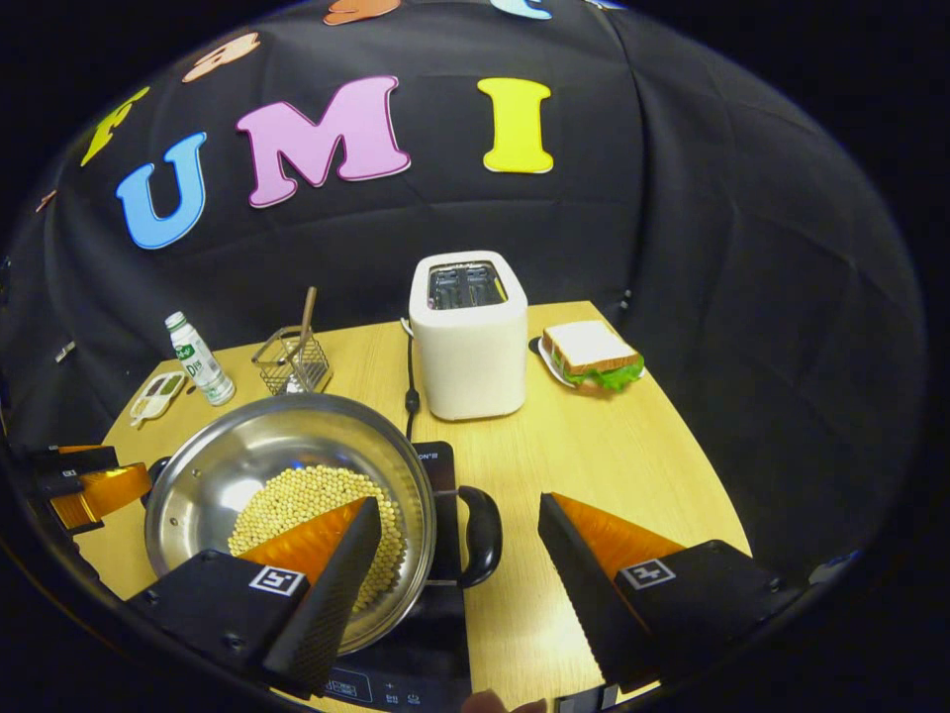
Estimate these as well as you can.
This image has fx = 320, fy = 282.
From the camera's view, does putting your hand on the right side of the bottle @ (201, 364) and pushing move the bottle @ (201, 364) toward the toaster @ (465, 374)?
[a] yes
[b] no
b
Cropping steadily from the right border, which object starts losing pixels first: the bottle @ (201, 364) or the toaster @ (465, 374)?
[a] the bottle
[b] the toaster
b
